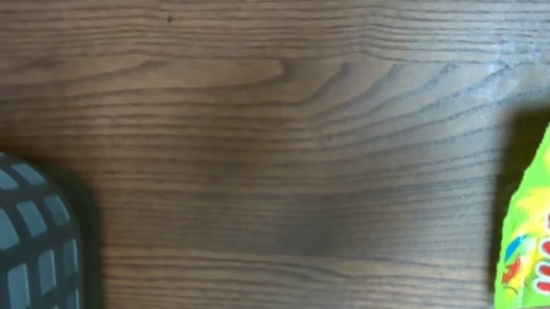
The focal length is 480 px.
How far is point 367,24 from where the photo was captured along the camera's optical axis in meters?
0.283

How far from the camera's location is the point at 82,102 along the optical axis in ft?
1.079

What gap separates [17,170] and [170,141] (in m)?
0.085

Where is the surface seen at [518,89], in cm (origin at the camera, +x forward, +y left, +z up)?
(26.7, -14.1, 3.8)

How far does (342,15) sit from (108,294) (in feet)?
0.796

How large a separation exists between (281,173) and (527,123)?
151mm

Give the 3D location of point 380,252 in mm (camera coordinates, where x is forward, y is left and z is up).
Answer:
(297, -67, -62)

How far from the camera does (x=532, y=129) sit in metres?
0.267

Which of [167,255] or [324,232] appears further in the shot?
[167,255]

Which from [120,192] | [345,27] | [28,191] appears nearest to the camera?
[28,191]

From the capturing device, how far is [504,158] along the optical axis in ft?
0.896

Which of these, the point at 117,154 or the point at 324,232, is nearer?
the point at 324,232

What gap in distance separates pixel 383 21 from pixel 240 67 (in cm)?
9.0

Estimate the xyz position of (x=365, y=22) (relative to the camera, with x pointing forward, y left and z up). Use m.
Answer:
(0.283, -0.054, 0.076)

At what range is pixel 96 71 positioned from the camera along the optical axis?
32.4 cm

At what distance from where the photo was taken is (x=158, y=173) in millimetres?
323

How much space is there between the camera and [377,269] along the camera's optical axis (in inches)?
11.75

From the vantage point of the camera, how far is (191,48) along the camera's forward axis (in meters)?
0.308

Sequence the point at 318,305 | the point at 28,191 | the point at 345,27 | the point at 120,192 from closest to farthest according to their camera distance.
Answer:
the point at 28,191
the point at 345,27
the point at 318,305
the point at 120,192

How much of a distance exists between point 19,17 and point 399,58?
0.238 meters

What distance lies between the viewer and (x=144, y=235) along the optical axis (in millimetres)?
331

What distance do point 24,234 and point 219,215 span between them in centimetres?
11.1

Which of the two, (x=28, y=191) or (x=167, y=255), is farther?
(x=167, y=255)
